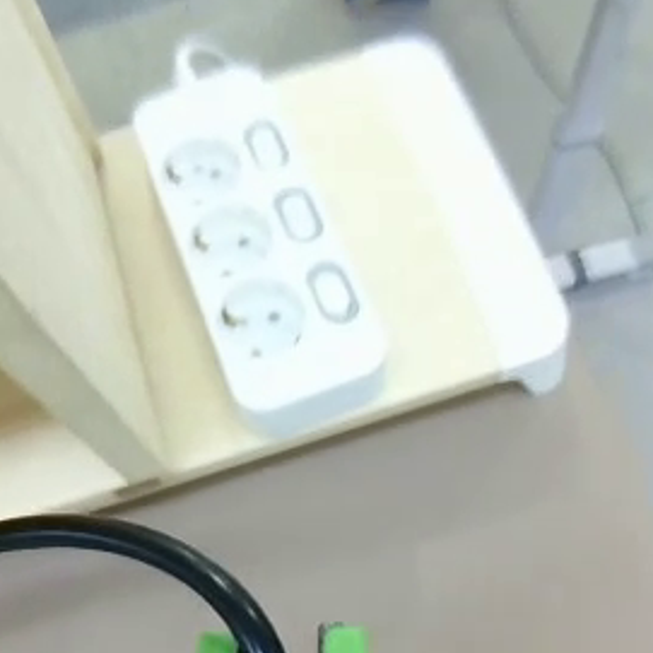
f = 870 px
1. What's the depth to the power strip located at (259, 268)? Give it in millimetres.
379 millimetres
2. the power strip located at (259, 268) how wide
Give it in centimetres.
6.7 centimetres
